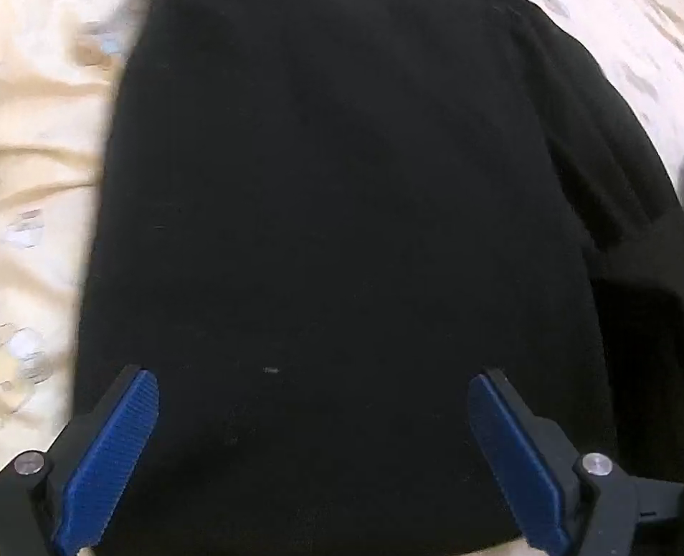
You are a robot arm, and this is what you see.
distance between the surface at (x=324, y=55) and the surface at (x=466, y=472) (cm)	29.2
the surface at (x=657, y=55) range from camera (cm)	50.0
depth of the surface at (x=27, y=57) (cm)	25.7
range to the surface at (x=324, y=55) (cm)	30.3
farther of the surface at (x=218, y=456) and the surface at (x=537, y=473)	surface at (x=218, y=456)
